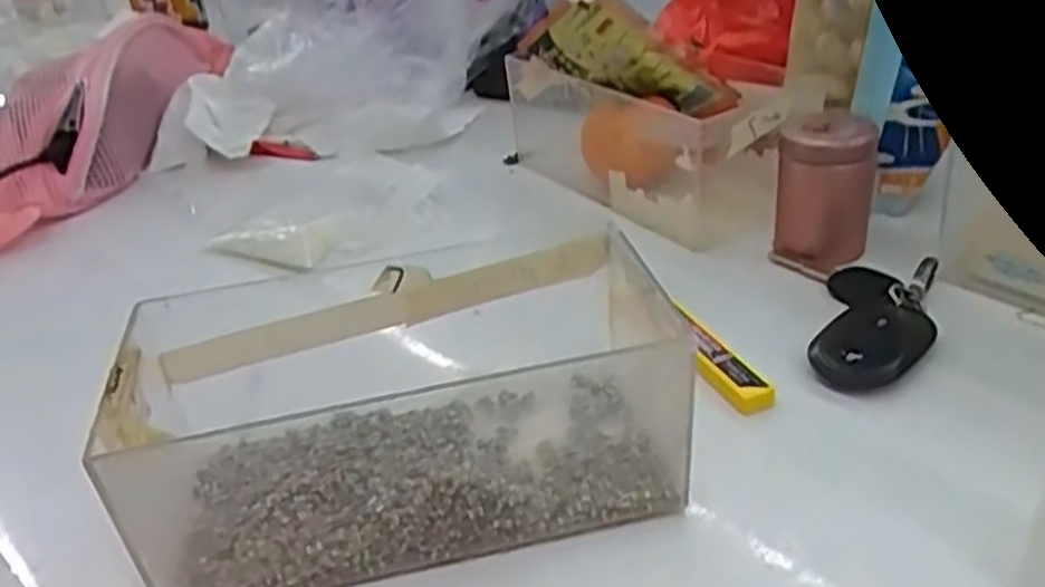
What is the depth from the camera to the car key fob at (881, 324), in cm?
38.0
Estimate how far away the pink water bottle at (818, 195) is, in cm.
42.4
